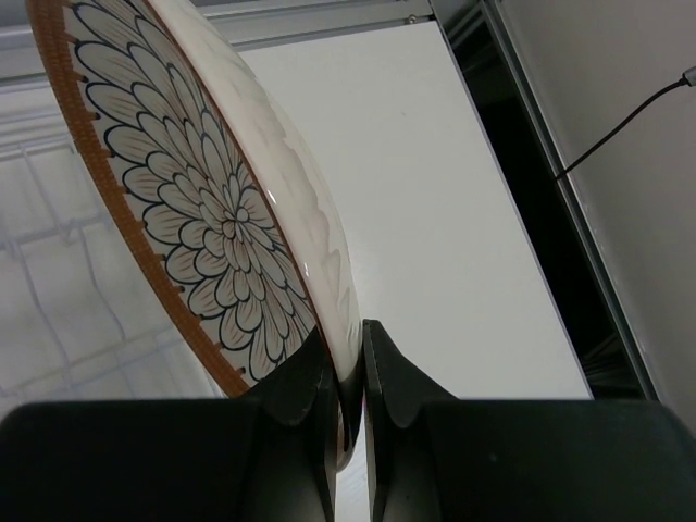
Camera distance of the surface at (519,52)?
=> 0.684 m
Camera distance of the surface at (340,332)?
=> 0.101 m
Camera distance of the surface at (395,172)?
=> 0.458 m
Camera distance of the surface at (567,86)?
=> 0.648 m
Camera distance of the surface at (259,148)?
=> 0.088 m
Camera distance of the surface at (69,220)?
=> 0.321 m
